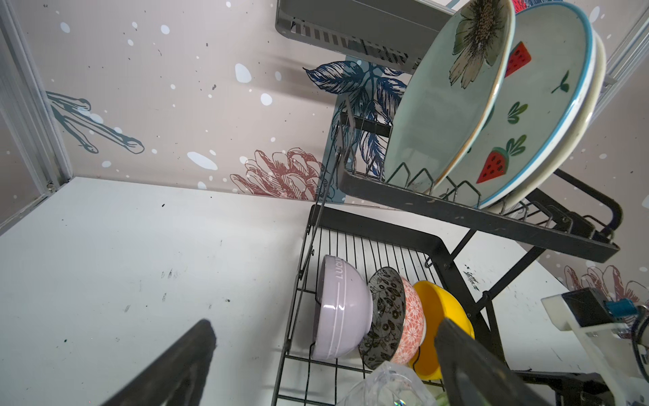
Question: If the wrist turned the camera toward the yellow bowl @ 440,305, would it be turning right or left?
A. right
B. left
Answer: A

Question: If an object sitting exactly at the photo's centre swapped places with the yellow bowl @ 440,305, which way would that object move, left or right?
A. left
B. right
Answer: B

